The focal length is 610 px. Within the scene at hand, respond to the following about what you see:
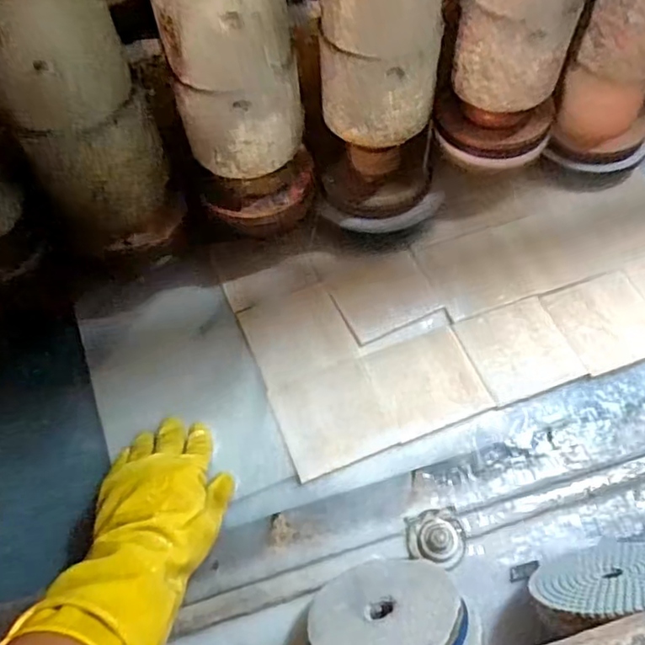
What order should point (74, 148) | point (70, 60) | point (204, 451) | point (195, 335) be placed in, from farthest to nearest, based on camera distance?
point (195, 335)
point (204, 451)
point (74, 148)
point (70, 60)

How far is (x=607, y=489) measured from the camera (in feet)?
1.738

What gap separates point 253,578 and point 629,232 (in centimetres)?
50.5

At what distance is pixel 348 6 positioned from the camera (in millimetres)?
450

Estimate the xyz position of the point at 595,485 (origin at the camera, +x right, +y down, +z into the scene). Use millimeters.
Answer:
(238, 142, 532)

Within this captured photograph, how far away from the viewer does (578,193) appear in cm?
65.9

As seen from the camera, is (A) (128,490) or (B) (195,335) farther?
(B) (195,335)

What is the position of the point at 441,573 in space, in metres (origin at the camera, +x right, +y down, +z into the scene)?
(0.092, 0.193, 0.471)

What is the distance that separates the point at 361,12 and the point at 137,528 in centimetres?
40.6

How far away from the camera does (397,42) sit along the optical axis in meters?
0.464

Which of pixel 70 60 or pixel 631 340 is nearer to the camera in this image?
pixel 70 60

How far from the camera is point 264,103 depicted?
0.473 m

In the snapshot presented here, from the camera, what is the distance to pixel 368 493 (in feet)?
1.735

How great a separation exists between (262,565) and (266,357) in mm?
187

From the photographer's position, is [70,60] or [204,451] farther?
[204,451]

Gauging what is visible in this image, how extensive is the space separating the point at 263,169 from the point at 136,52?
132 millimetres

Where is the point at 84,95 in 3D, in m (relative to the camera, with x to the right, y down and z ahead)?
(-0.167, -0.159, 0.428)

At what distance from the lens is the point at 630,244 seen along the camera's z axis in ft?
2.072

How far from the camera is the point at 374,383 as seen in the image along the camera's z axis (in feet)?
1.877

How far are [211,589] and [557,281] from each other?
0.435 m

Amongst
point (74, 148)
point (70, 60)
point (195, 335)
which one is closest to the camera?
point (70, 60)

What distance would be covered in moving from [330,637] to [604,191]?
0.525 metres

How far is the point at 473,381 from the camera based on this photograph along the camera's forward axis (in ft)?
1.873
